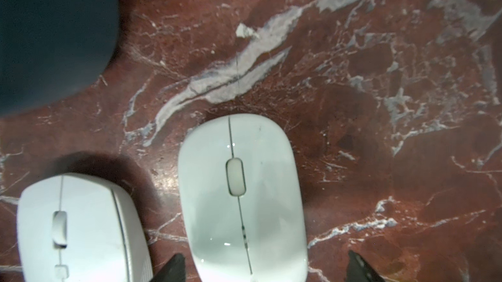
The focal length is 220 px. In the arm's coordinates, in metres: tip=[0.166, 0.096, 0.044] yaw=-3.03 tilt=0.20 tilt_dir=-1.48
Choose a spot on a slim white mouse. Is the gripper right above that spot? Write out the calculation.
Slim white mouse: pixel (242, 211)
Where the gripper would land: (267, 249)
Error right in the picture ≈ -0.012 m
Error up in the picture ≈ 0.017 m
Picture right, in the arm's axes = (cos(yaw), sin(yaw)) = (cos(-3.03), sin(-3.03)) = (-0.994, -0.111)
Picture up, in the arm's axes = (-sin(yaw), cos(yaw)) = (0.111, -0.994)
Move = error right × picture right + error up × picture up = -0.012 × (-0.994, -0.111) + 0.017 × (0.111, -0.994) = (0.014, -0.016) m
New position = tip + move = (0.166, 0.096) + (0.014, -0.016) = (0.180, 0.080) m
Length of the move = √(0.014² + (-0.016)²) = 0.021 m
Lined up (within 0.02 m)? 0.021 ≥ 0.02, so no
